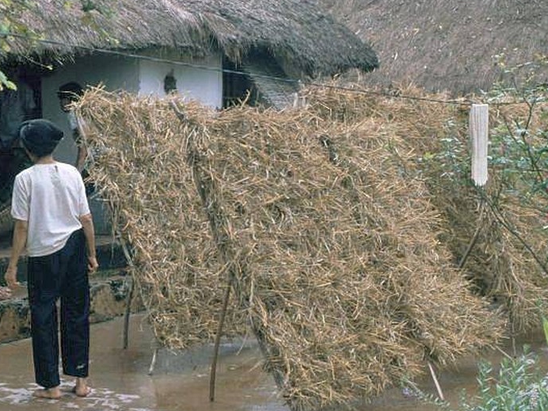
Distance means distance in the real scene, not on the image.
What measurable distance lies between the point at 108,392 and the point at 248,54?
6261 mm

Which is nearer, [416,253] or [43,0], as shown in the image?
[416,253]

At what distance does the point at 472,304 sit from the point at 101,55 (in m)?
4.98

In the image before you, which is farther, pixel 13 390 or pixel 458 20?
pixel 458 20

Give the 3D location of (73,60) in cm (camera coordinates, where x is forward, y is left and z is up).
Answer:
(934, 176, 127)

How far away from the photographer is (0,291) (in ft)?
26.8

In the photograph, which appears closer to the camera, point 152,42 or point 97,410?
point 97,410

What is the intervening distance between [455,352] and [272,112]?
1901mm

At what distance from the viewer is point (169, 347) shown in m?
6.75

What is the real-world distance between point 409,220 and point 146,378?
1.99m

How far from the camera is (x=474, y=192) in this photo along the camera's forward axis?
825 centimetres

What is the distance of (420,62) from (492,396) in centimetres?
1132

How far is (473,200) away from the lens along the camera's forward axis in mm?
8323

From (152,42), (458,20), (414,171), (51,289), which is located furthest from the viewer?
(458,20)

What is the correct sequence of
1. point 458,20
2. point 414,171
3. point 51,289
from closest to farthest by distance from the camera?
1. point 51,289
2. point 414,171
3. point 458,20

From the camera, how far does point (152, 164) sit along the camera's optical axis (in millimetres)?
6759

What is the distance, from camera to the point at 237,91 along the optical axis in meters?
12.6

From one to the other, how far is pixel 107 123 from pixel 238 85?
19.6 feet

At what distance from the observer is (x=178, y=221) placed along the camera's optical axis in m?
6.91

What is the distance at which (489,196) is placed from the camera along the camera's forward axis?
26.7 ft

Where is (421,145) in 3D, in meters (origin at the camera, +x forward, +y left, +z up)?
(8.39, -1.13, 0.46)

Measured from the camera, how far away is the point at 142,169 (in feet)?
22.2

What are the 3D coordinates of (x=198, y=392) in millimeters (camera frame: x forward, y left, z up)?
(6625, 468, -1161)
